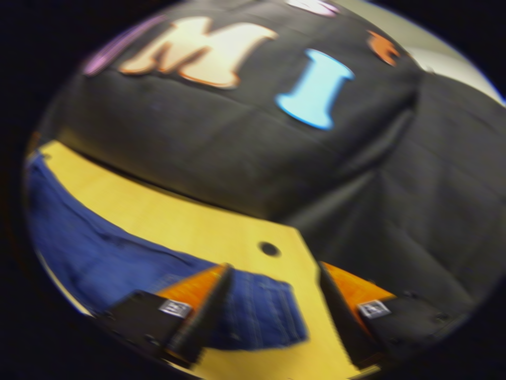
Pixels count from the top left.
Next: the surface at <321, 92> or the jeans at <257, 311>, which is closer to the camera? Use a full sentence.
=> Between the surface at <321, 92> and the jeans at <257, 311>, the one closer to the camera is the jeans at <257, 311>.
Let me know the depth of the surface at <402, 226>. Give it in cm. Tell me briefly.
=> The depth at the surface at <402, 226> is 45.0 cm.
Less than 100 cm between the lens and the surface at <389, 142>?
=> yes
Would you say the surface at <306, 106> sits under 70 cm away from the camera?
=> yes
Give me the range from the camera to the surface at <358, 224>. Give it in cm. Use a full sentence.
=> The distance from the camera to the surface at <358, 224> is 61.8 cm.
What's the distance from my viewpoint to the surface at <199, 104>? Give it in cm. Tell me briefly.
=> The surface at <199, 104> is at a depth of 34.1 cm.
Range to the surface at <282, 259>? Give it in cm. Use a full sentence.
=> The z-distance from the camera to the surface at <282, 259> is 37.8 cm.
